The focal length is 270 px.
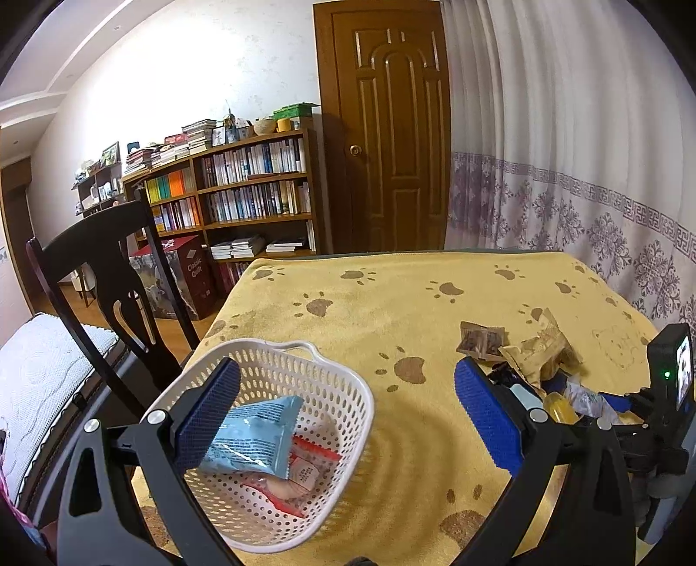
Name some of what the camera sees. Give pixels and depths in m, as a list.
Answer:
- tan packet (542, 355): 0.207 m
- red-and-white packet (311, 464): 0.175 m
- yellow paw-print towel (392, 314): 0.384 m
- light blue snack bag (257, 440): 0.164 m
- brown wrapper (481, 344): 0.287 m

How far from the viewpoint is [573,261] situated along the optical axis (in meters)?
0.484

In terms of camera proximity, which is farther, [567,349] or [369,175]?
[369,175]

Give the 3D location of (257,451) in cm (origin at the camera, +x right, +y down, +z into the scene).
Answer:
(-6.3, 11.8, 15.6)

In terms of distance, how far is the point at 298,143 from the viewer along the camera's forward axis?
140.8 cm

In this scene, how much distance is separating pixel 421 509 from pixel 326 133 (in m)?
1.778

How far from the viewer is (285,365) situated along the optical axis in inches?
9.11

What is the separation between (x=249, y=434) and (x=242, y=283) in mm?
343

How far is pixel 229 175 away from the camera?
1.527 m

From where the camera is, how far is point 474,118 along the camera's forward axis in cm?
106.5

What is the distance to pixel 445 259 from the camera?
0.526 m

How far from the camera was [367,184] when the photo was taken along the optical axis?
1.652 metres

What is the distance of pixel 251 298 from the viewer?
1.358 ft

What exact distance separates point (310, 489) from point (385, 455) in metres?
0.077

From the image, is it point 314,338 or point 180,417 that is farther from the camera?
point 314,338

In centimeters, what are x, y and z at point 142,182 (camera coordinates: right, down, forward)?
(-164.7, -83.2, 159.1)

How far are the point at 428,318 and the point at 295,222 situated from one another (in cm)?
151.1

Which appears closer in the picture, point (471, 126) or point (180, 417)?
point (180, 417)
